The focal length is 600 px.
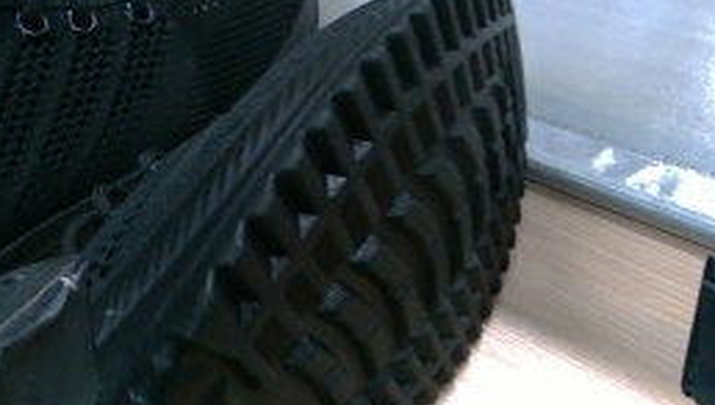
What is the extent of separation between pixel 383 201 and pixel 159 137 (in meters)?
0.106

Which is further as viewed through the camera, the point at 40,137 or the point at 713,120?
the point at 713,120

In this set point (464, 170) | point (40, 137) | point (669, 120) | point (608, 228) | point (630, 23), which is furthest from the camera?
point (630, 23)

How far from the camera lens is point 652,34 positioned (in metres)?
0.266

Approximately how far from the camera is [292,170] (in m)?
0.103

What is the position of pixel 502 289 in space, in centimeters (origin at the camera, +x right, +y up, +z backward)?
(4.7, -2.9, -19.7)

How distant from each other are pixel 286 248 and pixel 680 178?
6.67 inches

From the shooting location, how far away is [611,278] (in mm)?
196

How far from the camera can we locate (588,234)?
0.681 ft

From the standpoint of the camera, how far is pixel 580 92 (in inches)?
9.81

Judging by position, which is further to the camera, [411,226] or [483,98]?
[483,98]

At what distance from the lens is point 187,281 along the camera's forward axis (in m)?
0.095

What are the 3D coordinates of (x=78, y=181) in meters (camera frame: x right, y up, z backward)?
(-0.089, 0.007, -0.190)

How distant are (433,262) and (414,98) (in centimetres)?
4.1

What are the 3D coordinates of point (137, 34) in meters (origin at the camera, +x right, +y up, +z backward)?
(-0.073, 0.055, -0.199)

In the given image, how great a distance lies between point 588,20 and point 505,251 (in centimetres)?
14.0

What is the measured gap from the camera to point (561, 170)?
0.224 meters

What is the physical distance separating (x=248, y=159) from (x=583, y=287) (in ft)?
0.438

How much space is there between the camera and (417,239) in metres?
0.141

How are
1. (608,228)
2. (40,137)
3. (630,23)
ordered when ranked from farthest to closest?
1. (630,23)
2. (608,228)
3. (40,137)

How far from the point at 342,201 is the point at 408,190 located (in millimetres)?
31

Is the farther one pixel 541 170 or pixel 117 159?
pixel 541 170

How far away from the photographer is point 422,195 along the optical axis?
0.145 meters
